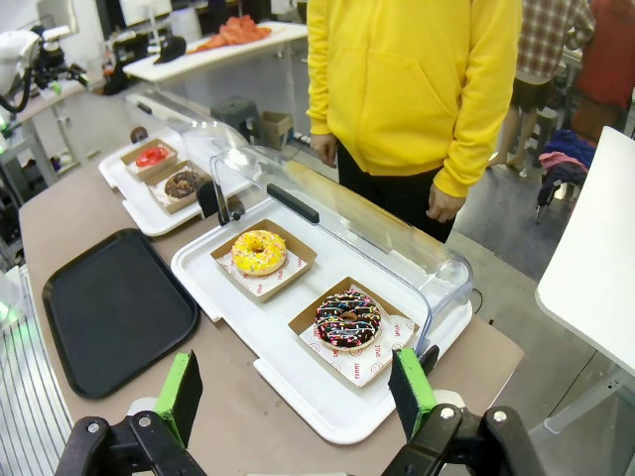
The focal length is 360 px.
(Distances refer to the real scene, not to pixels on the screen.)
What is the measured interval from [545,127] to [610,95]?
63.2 cm

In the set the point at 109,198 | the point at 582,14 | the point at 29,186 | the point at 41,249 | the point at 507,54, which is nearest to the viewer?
the point at 507,54

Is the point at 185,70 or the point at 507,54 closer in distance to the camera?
the point at 507,54

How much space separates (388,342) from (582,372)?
1.267m

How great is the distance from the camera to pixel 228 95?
3.046m

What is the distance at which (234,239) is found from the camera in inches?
25.46

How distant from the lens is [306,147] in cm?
274.2

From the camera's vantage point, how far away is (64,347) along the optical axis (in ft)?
1.670

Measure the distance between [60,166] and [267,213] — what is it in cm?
281.4

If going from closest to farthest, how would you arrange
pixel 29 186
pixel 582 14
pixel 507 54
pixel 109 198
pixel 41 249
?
pixel 507 54
pixel 41 249
pixel 109 198
pixel 582 14
pixel 29 186

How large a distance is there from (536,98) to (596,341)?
74.14 inches

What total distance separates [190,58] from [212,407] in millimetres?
2023

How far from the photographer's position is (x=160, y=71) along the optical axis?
1.705 metres

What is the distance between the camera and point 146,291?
1.962ft

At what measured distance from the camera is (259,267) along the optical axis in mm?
586

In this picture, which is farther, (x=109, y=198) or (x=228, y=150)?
(x=109, y=198)

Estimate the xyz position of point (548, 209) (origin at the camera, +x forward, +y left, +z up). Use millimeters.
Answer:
(1956, -1464, 225)

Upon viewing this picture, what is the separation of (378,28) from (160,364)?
0.689m

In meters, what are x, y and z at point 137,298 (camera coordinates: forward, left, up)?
(0.586, 0.325, -0.097)

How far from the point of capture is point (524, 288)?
151.0cm

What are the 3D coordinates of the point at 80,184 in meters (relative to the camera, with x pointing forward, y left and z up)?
(0.879, 0.692, 0.176)

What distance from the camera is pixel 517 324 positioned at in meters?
1.366

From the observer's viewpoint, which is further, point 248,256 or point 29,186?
point 29,186
